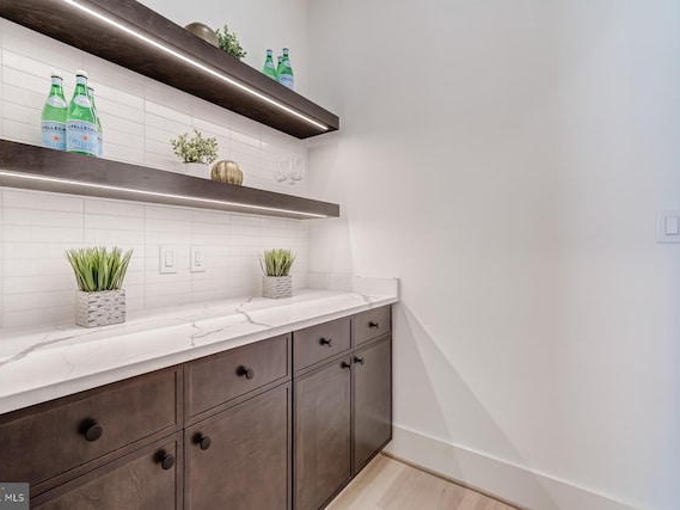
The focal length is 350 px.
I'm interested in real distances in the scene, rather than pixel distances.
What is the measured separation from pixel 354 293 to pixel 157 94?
53.7 inches

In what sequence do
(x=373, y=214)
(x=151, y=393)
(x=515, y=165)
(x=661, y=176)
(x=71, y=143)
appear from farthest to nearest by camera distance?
(x=373, y=214) > (x=515, y=165) > (x=661, y=176) > (x=71, y=143) > (x=151, y=393)

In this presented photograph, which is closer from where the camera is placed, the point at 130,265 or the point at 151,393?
the point at 151,393

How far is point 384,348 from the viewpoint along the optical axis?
1.89 meters

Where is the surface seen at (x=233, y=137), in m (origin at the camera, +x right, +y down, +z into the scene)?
(-0.55, -0.60, 1.78)

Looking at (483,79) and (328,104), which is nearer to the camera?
(483,79)

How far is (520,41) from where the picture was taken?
160cm

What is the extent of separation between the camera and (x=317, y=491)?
4.59 feet

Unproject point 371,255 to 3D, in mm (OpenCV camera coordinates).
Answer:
(175, 0, 2017)

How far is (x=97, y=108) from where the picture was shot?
4.13 feet

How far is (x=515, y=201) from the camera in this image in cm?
161

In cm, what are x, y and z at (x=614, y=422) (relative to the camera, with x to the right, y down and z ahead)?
(108, 66, 142)

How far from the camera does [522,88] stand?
62.8 inches

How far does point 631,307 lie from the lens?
1.39 metres

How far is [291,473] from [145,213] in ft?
3.79

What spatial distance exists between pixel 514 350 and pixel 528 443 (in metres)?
0.41

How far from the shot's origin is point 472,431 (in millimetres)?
1724

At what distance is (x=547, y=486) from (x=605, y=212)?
1184mm

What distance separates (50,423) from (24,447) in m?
0.05

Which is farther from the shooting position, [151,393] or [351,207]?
[351,207]

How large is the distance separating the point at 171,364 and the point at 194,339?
11 cm

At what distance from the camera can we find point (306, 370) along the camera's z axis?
135 cm

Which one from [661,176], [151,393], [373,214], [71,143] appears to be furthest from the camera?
[373,214]
